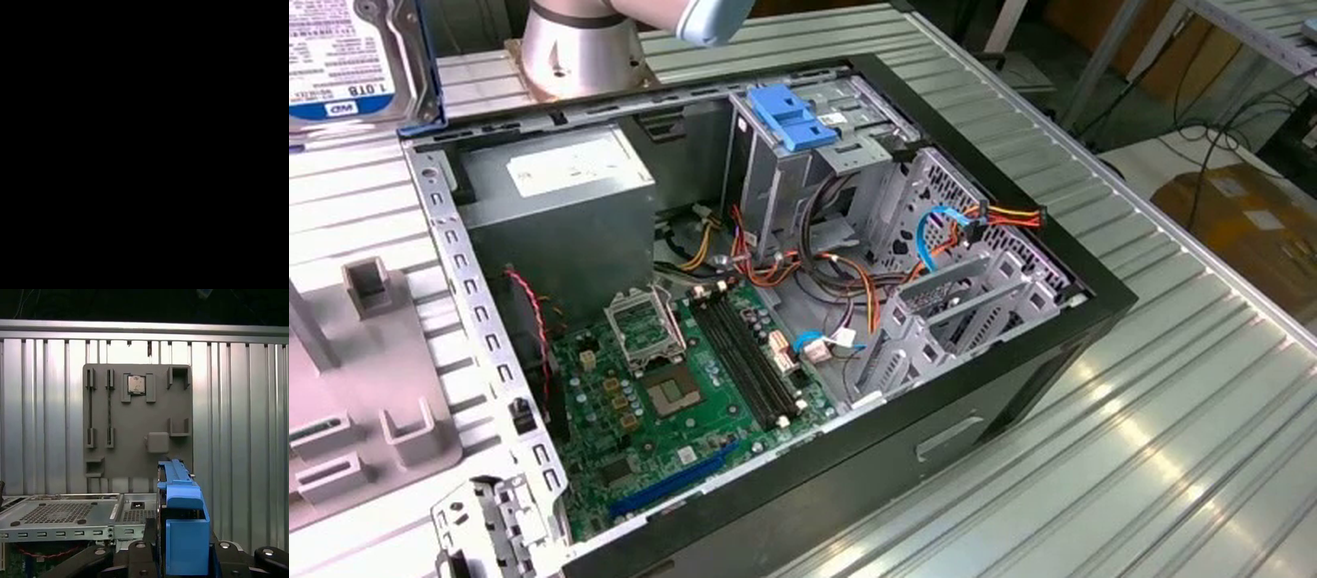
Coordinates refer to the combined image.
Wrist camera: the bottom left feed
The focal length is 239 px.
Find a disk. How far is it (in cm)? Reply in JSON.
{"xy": [181, 520], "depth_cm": 10.9}
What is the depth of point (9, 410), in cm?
44.8
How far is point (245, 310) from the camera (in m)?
1.35
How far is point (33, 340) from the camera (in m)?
0.45
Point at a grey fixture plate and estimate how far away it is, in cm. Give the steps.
Position in the image: (138, 409)
Edge pixels: (137, 364), (138, 477)
Size in the image = √((138 - 137)² + (477 - 364)²) = 113 px
Real size ≈ 21.7 cm
Depth = focal length · real size / size in the image = 239 · 21.7 / 113 = 45.9 cm
